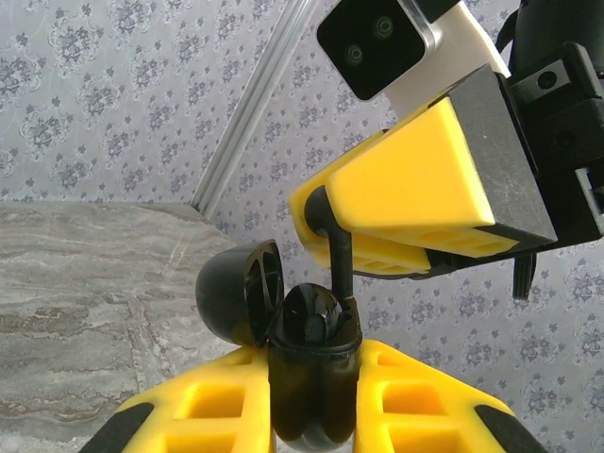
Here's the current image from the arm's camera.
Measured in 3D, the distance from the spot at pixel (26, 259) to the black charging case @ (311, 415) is 48.9 centimetres.
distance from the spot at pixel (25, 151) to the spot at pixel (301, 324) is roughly 60.3 centimetres
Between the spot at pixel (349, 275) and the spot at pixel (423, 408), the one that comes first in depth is the spot at pixel (423, 408).
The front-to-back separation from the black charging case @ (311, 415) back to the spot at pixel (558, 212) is 5.5 centimetres.
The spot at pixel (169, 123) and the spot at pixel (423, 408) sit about 72.3 centimetres from each other.
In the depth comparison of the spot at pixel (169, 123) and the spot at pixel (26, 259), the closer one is the spot at pixel (26, 259).
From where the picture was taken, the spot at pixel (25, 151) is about 51.4 centimetres away.
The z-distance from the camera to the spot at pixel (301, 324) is 7.6 centimetres.
